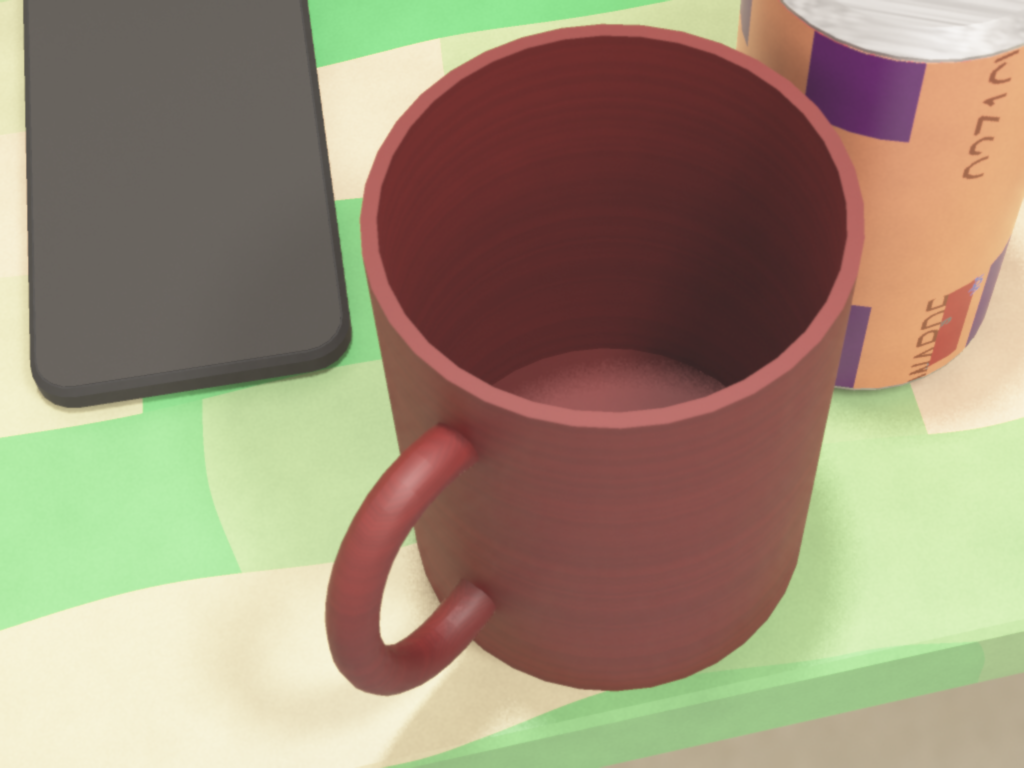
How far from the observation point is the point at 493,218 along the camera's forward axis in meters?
0.376

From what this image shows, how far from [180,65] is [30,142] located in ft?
0.146

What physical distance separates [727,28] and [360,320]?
0.133m

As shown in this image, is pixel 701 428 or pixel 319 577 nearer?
pixel 701 428

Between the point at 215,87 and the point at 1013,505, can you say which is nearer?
the point at 1013,505

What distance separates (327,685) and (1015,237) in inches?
7.96

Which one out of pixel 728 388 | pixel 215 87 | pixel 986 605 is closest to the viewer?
pixel 728 388

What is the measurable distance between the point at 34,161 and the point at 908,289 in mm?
225

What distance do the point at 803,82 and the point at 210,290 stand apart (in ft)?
0.539

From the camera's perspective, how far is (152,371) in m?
0.429

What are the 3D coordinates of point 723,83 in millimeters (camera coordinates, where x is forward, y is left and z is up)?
(341, -40, 57)

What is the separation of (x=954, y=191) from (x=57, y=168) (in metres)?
0.230

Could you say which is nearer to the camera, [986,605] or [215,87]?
[986,605]

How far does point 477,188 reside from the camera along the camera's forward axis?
1.196 feet

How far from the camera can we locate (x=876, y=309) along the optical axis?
15.51 inches

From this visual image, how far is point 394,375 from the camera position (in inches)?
12.88

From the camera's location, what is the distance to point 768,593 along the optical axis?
383 millimetres

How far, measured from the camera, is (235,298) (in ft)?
1.440

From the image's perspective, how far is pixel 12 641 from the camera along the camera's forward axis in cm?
40.2

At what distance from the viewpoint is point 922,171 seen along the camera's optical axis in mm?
353

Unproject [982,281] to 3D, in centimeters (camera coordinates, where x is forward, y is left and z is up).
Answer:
(40.1, -10.4, 2.3)

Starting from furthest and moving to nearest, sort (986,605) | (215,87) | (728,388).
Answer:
(215,87)
(986,605)
(728,388)

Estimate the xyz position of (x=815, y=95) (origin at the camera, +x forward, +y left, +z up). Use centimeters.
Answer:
(34.5, -5.8, 5.5)
